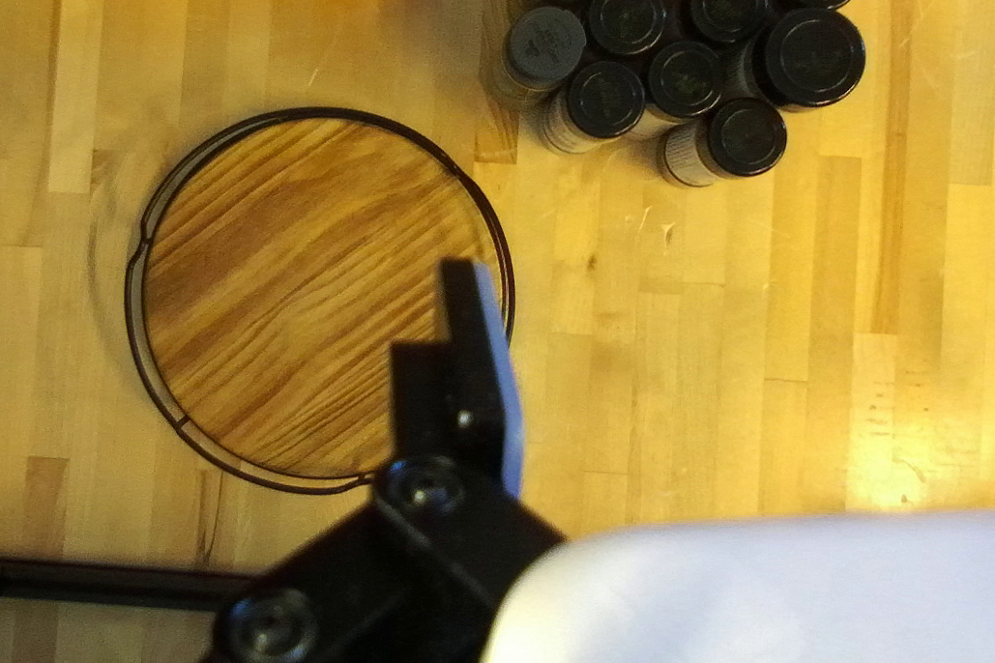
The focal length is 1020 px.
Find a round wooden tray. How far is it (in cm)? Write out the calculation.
Pixel: (311, 213)
Edge pixels: (175, 427), (435, 145)
Size in pixels = √((435 - 175)² + (427 - 145)²) = 384 px
True size ≈ 24.5 cm
Depth = focal length · true size / size in pixels = 1020 · 24.5 / 384 = 65.1 cm
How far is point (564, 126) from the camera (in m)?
0.59
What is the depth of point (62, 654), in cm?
66.7
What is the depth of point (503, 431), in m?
0.11
